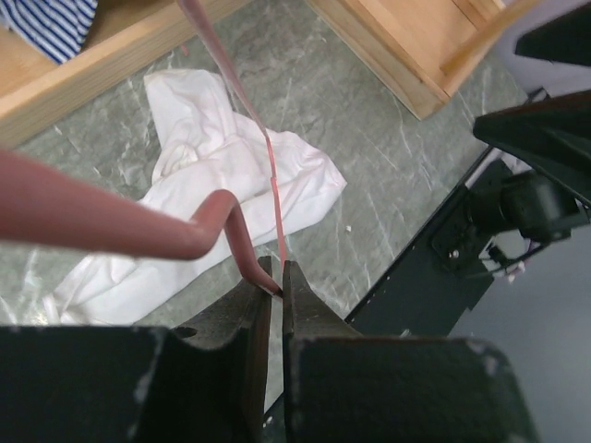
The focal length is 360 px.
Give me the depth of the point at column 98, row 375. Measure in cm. approx. 3.1 cm
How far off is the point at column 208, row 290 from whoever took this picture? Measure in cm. approx. 38.9 cm
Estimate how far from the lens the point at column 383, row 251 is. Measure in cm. approx. 46.8 cm
